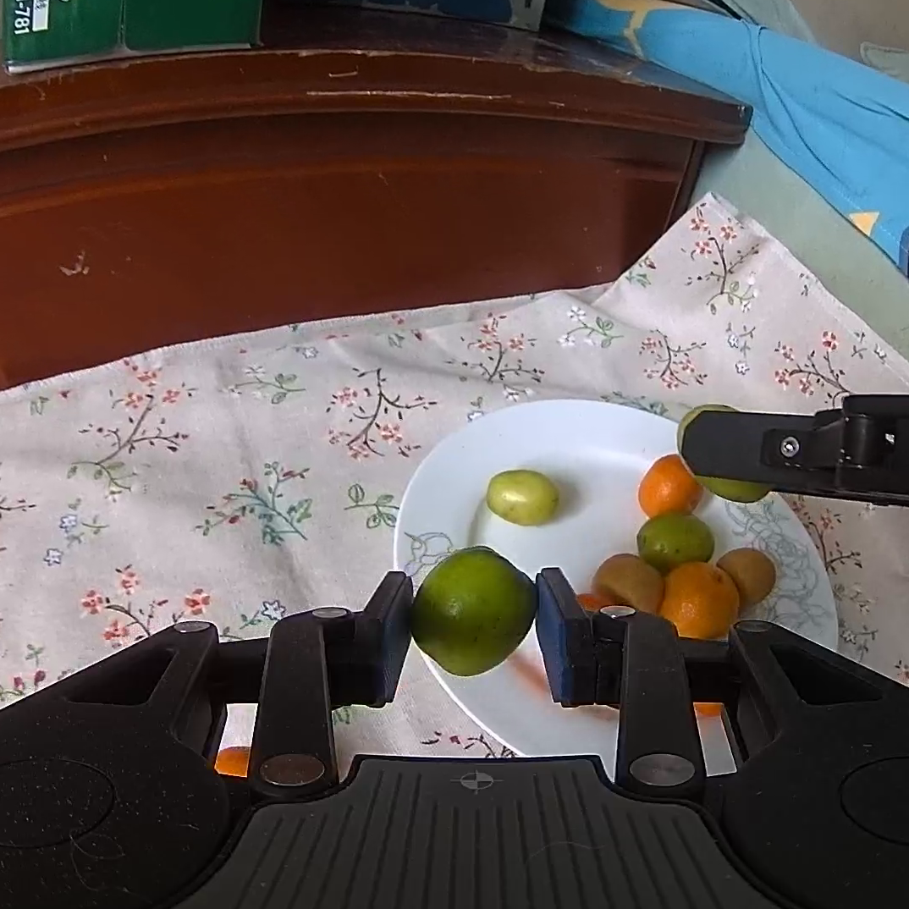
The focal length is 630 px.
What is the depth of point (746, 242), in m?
0.35
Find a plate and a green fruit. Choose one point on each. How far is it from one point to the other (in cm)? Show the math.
Plate: pixel (597, 449), depth ≈ 31.6 cm
Green fruit: pixel (517, 496), depth ≈ 26.3 cm
Gap across the image ≈ 4.7 cm
Depth gap = 31.6 - 26.3 = 5.3 cm
Distance = √(gap across the image² + depth gap²) = √(4.7² + 5.3²) = 7.1 cm
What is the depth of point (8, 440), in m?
0.25
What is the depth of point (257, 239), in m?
0.29
